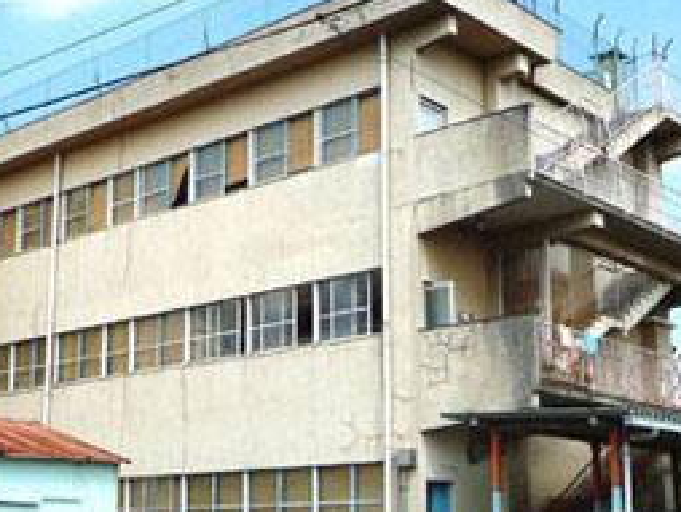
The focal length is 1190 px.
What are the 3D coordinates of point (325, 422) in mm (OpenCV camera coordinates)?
(-284, 3215, 22900)

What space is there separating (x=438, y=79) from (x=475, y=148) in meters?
2.26

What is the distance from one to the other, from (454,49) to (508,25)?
3.82 ft

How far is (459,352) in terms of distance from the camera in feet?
70.0

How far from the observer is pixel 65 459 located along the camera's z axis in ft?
72.6

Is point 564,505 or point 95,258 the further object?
point 95,258

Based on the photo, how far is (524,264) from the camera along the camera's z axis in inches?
952

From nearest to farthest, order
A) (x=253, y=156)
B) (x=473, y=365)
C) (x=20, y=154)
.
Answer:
(x=473, y=365)
(x=253, y=156)
(x=20, y=154)

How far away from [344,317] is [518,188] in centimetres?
441

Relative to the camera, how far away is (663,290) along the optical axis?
26326 millimetres

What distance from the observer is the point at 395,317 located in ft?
72.4

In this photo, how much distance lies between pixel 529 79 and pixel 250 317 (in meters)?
7.67

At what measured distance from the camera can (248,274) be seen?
25.1m

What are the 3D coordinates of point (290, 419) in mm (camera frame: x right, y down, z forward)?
(-985, 3252, 23531)

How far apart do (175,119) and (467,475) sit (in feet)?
36.1

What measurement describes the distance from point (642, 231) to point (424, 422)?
618 cm

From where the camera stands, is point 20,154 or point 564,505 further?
point 20,154

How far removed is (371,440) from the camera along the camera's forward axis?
22.1m

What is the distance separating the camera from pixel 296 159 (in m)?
24.9

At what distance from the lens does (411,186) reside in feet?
74.1

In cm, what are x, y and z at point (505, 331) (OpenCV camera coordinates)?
(286, 131, 2076)

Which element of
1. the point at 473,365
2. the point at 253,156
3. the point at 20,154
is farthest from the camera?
the point at 20,154

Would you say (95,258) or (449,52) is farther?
(95,258)
